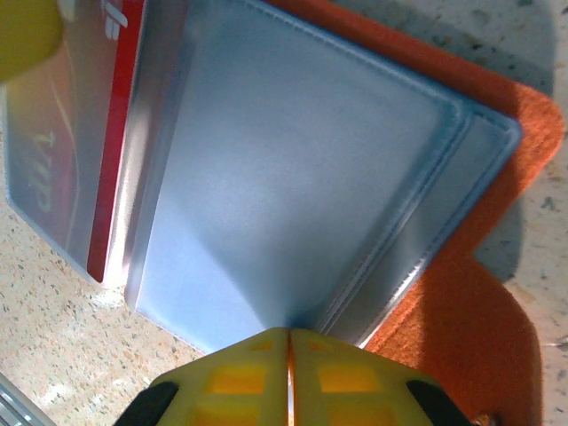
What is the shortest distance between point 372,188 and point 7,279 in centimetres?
20.4

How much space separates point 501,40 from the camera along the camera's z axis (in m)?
0.058

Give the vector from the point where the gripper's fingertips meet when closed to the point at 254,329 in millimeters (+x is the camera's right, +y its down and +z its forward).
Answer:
(-10, -3, 4)

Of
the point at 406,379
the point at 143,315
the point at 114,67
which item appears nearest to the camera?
the point at 406,379

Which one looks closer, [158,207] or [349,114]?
[349,114]

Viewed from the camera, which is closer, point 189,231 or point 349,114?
point 349,114

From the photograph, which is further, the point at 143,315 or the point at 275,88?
the point at 143,315

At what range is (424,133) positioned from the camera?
0.062 meters

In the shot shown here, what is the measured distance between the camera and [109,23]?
8.2 centimetres

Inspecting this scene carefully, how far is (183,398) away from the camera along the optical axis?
59 millimetres

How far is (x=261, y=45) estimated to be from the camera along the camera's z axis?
0.070 m

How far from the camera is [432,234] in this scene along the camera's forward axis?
2.69 inches

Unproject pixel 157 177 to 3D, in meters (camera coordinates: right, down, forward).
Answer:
(-0.035, -0.011, 0.094)

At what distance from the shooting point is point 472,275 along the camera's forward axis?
0.069 metres

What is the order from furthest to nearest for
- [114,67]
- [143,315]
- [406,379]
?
[143,315] > [114,67] > [406,379]

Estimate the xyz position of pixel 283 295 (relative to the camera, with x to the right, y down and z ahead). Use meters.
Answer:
(0.000, 0.020, 0.088)

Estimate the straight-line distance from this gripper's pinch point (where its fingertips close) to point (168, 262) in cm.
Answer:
4.3

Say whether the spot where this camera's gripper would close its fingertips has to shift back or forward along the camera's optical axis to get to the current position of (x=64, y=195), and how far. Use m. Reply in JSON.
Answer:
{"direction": "forward", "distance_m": 0.018}

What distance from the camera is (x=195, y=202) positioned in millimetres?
90

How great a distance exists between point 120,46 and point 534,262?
10.1 cm

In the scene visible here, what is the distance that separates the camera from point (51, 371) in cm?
19.2

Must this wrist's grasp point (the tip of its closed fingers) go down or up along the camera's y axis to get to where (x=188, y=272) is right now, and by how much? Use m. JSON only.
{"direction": "up", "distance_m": 0.019}

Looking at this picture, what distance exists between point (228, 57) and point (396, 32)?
0.034 meters

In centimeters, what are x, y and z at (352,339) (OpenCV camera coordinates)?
(1.7, 3.0, 8.5)

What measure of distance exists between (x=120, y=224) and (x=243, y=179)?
0.049 meters

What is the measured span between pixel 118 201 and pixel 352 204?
70 millimetres

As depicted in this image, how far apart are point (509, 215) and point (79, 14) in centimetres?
10.8
